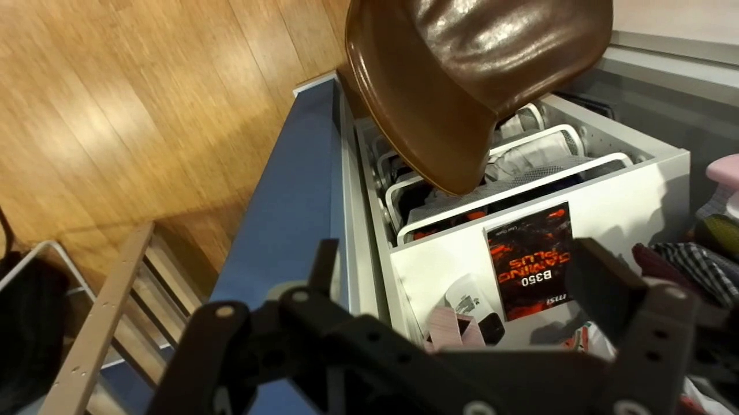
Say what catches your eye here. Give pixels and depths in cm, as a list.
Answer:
- smooth white shelf (620, 208): 69.3 cm

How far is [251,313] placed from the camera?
4.61 inches

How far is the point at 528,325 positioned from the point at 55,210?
1.593 m

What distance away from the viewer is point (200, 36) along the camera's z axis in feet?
4.146

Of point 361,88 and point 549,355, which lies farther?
point 361,88

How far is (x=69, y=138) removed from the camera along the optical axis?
4.541 ft

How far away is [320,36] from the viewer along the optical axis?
1.292 metres

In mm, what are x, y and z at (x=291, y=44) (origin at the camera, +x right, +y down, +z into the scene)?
(-245, -503, 1296)

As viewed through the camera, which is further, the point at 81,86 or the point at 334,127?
the point at 81,86

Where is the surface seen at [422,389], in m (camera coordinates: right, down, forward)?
(0.009, 0.032, 0.076)

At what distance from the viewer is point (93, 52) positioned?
4.159ft

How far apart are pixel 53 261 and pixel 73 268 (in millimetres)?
83

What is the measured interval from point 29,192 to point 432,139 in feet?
4.808

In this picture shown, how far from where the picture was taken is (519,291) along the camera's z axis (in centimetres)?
75.7

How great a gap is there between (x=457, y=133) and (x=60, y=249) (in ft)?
4.954

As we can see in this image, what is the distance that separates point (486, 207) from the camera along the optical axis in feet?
2.528

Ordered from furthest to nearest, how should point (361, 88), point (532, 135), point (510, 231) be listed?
point (532, 135), point (510, 231), point (361, 88)

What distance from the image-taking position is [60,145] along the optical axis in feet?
4.576
